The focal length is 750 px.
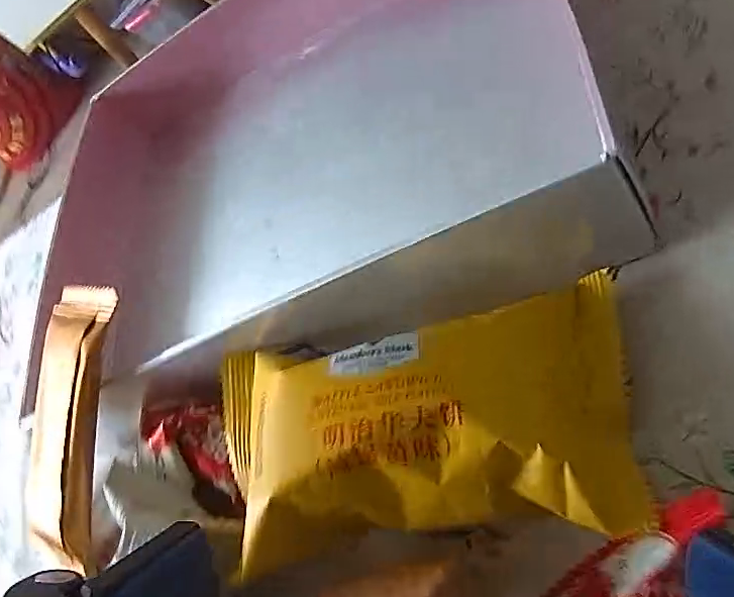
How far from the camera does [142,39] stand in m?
1.25

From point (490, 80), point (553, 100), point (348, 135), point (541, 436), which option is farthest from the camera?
point (348, 135)

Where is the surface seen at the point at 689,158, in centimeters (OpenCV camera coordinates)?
(9.8, -4.5, 21.3)

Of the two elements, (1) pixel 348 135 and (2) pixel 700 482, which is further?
(1) pixel 348 135

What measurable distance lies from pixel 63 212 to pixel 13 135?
3.882 ft

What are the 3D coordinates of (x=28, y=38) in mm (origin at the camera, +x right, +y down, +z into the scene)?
(-578, -441, 1125)

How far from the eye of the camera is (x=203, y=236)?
1.109 ft

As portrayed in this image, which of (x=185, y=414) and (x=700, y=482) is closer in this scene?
(x=700, y=482)

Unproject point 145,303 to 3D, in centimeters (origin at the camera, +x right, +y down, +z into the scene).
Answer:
(-10.4, 0.1, 34.4)

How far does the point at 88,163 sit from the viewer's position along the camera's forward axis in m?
0.37

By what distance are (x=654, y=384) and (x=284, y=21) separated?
0.849 feet

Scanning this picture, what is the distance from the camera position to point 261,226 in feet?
1.04

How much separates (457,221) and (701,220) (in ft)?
0.24

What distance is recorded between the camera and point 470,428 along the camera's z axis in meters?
0.17

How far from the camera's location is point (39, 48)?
4.259 feet

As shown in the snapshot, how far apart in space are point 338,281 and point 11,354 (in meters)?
0.31

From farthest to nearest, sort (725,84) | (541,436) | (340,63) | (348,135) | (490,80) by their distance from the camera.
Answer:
1. (340,63)
2. (348,135)
3. (490,80)
4. (725,84)
5. (541,436)

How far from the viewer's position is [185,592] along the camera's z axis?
4.51 inches

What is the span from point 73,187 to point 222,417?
7.06 inches

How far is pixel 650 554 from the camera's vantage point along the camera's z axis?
0.514ft

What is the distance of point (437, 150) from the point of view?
0.28 m

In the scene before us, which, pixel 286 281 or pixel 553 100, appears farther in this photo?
pixel 286 281

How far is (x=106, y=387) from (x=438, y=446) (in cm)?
13.8
